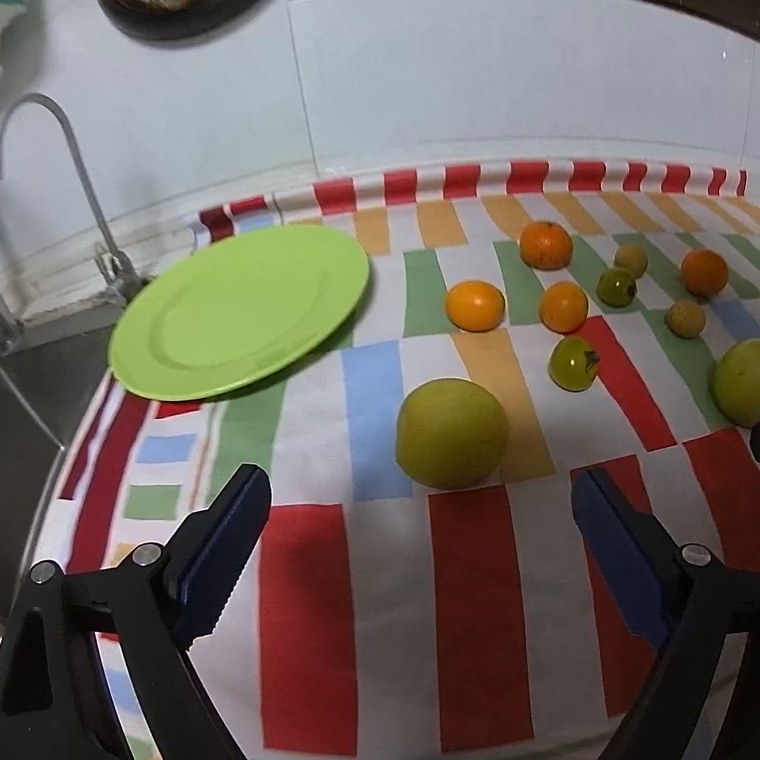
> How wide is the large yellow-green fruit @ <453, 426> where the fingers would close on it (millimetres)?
47 millimetres
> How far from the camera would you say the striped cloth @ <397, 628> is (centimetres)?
14.0 centimetres
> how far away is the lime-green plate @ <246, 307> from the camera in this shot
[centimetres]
30.7 centimetres
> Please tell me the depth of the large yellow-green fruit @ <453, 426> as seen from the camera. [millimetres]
163 millimetres
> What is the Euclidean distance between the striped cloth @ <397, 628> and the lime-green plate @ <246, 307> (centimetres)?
25.6 centimetres
